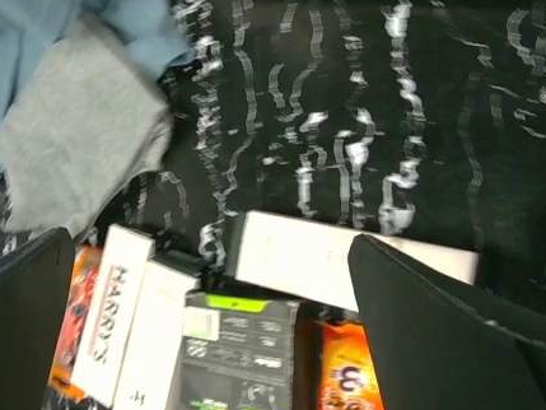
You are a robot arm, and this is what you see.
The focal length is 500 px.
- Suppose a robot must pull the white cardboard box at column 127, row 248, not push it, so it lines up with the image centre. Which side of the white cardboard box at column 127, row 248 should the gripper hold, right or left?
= right
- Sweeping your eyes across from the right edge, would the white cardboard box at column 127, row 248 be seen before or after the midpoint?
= after
